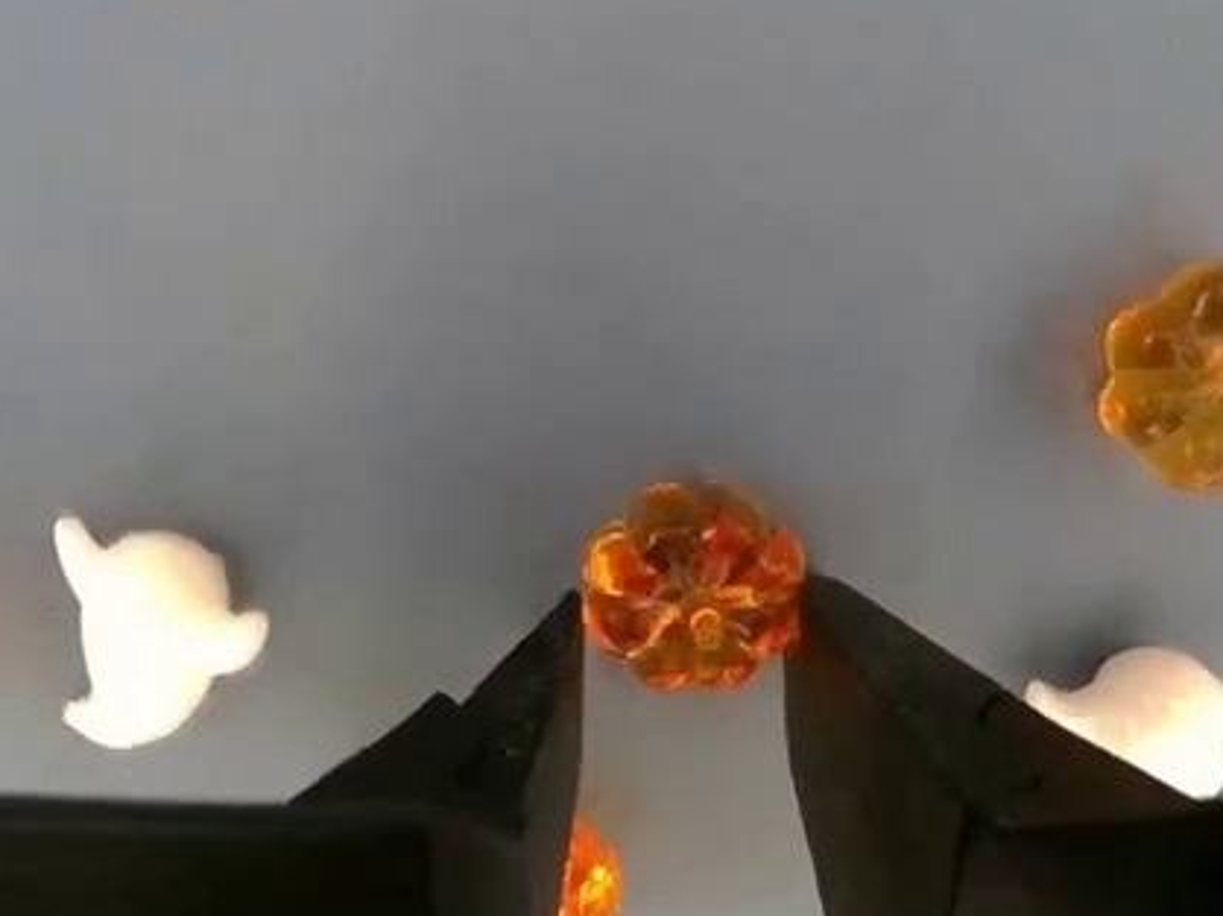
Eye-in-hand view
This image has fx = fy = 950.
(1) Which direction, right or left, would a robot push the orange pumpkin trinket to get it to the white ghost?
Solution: left
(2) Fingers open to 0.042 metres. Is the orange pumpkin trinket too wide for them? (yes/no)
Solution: no
